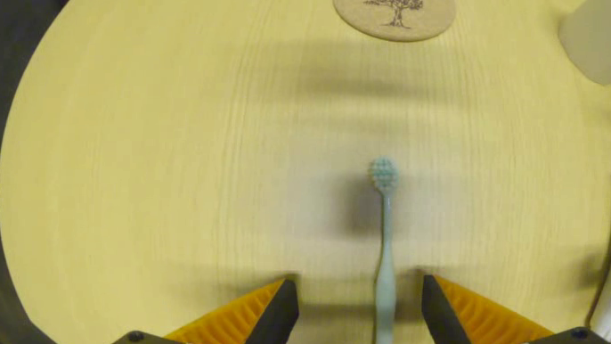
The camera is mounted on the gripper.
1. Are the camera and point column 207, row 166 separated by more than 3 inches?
Yes.
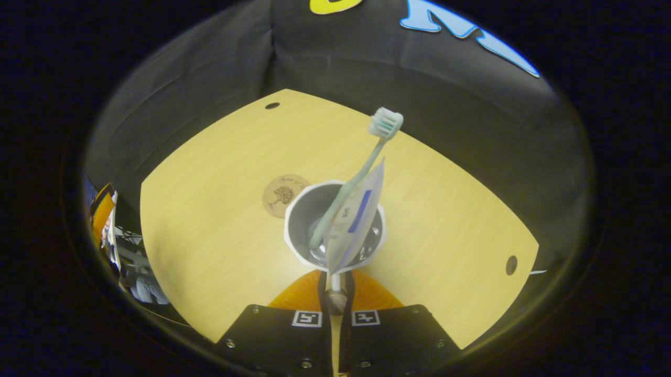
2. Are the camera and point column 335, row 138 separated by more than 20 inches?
No.
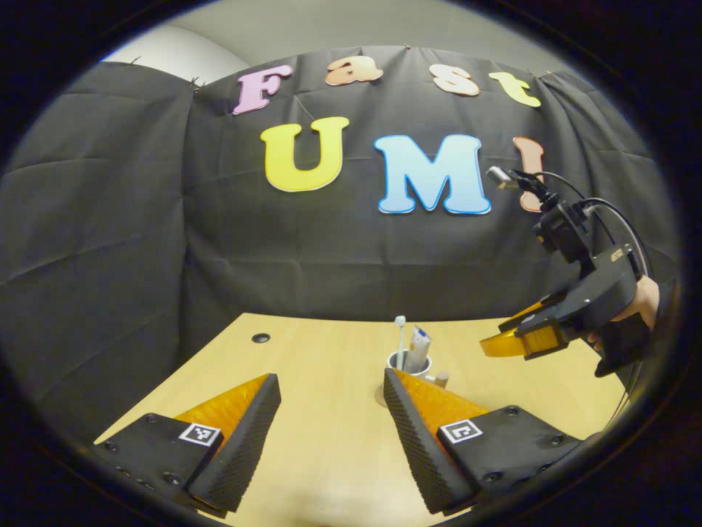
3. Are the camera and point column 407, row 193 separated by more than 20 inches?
Yes.
